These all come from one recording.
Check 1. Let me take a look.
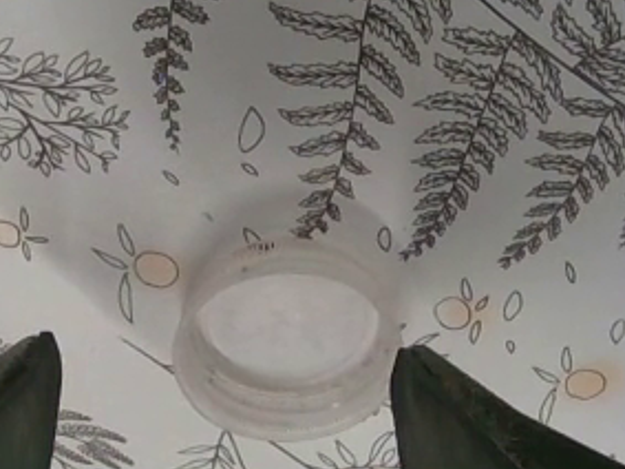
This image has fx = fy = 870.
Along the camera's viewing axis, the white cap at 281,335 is 16.9 cm out.
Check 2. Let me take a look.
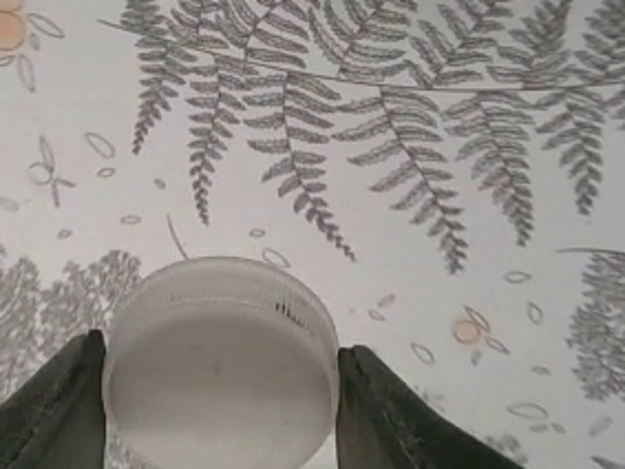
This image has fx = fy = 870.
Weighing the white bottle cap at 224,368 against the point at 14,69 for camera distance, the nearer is the white bottle cap at 224,368.
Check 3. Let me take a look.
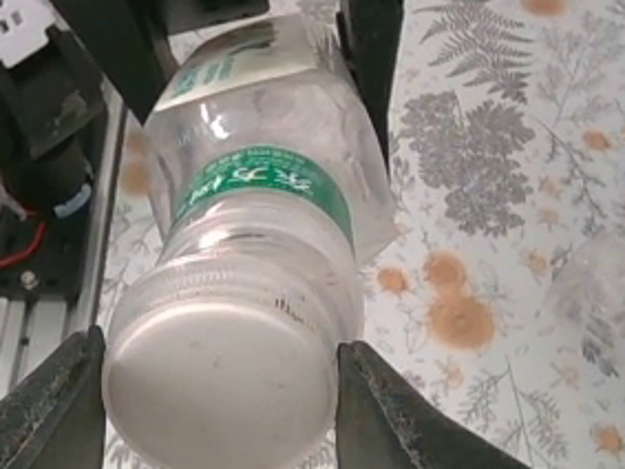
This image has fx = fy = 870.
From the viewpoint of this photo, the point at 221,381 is 13.6 cm away.
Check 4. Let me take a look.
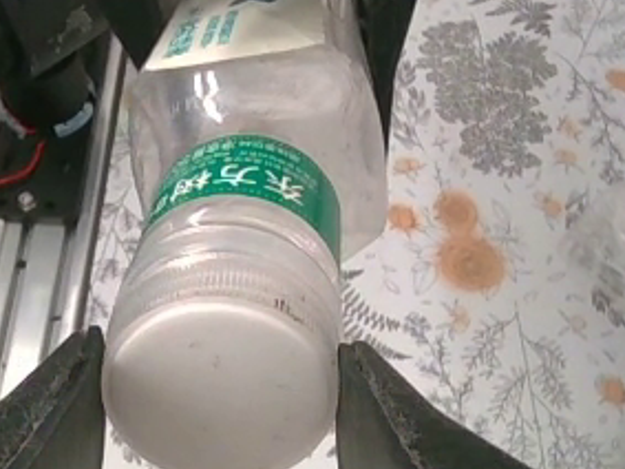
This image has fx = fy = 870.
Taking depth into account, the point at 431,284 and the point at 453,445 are 49.4 cm apart.
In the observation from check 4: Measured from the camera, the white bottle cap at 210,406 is 13.8 cm away.
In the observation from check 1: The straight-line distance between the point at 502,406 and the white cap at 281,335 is 6.3 cm.
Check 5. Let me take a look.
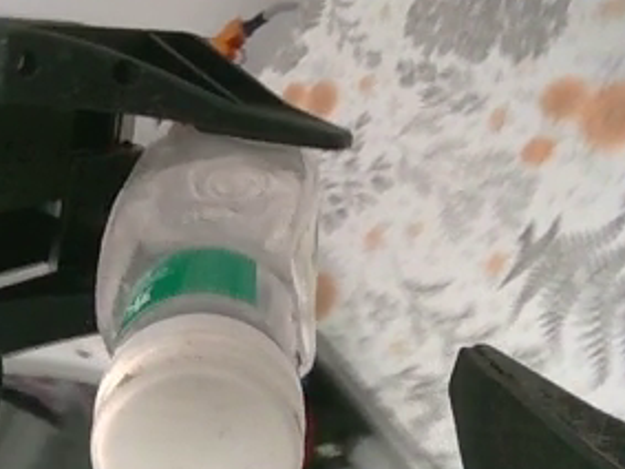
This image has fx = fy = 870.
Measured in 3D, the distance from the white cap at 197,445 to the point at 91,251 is 16.5 cm.
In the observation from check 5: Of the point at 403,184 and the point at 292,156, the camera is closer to the point at 292,156.
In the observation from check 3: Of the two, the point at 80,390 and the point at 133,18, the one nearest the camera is the point at 80,390.
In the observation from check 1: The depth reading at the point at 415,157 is 14.8 cm.
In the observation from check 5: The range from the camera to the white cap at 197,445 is 15.5 cm.
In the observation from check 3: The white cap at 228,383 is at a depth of 13.6 cm.
